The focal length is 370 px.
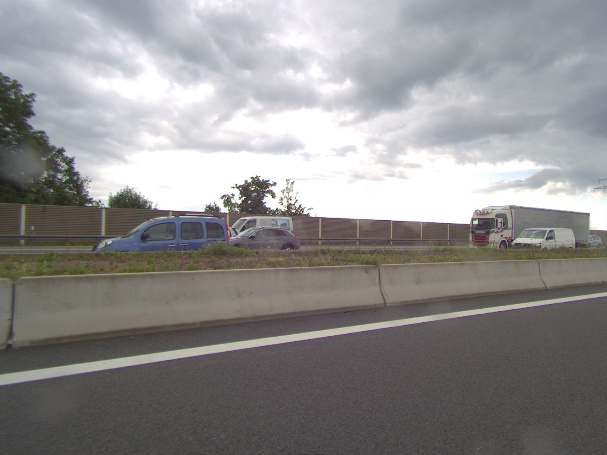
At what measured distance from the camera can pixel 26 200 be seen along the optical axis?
2817 cm

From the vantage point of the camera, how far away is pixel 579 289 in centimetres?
995

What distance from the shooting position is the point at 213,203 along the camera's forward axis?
48135mm

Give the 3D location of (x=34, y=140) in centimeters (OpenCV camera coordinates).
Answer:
(-2195, -680, 3088)

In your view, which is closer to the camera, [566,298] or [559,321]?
[559,321]

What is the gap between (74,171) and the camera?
37.1m

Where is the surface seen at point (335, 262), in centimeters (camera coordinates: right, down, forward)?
(71, 74, 824)

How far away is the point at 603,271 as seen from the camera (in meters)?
12.5

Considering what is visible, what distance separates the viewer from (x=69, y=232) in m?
28.2

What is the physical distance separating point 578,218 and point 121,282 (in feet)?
151

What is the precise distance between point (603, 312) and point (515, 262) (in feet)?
10.3

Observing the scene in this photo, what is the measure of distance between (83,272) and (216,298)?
6.21 feet

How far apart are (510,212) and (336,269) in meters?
31.3

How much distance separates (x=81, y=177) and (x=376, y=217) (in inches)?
1261

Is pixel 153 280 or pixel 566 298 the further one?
pixel 566 298

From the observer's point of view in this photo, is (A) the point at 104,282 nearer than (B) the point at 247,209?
Yes

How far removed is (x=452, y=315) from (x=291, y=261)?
135 inches

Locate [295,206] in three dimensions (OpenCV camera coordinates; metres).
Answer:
(-0.87, -2.27, 42.22)

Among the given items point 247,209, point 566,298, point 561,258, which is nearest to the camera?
point 566,298

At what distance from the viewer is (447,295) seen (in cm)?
848

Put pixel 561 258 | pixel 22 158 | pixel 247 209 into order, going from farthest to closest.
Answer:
pixel 247 209
pixel 22 158
pixel 561 258

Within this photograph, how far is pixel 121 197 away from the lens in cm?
3216

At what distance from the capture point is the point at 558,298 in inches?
331
